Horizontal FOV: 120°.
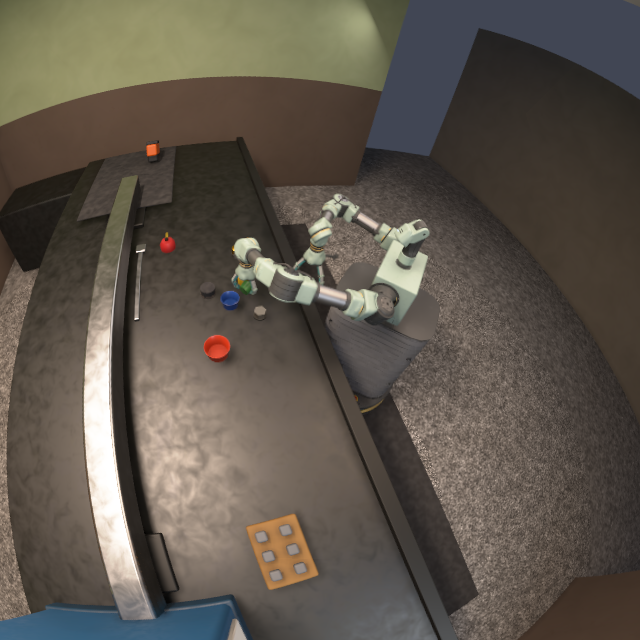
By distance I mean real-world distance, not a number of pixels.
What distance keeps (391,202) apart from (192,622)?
4169 mm

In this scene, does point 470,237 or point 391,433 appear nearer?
point 391,433

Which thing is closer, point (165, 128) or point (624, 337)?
point (165, 128)

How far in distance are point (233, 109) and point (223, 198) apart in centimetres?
152.9

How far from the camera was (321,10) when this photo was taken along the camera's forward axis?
1.792 meters

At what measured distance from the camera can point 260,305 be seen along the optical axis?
1.299 metres

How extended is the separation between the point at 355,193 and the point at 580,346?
11.621 feet

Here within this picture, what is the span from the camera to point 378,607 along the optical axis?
65.9cm

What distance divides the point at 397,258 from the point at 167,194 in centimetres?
143.5

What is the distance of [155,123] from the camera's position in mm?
2234

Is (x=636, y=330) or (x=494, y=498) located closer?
(x=494, y=498)

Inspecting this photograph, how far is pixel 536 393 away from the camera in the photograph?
90.13 inches

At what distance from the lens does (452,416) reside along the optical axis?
2.025 metres

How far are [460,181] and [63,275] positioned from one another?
588.6 centimetres

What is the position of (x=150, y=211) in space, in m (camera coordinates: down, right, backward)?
(-0.656, -1.025, -1.565)

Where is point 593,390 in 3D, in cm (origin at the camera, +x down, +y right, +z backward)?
(82.0, 318.1, -246.1)

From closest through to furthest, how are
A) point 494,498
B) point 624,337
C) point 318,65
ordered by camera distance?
point 494,498, point 318,65, point 624,337

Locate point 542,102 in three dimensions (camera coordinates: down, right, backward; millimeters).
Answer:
(-3197, 3271, -2796)

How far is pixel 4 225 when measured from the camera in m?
1.541

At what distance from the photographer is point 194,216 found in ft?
5.225

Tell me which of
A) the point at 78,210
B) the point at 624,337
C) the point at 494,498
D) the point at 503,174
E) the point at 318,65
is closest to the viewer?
the point at 78,210

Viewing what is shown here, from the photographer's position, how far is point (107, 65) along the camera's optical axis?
153.5 cm

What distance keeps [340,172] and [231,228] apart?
2.500m
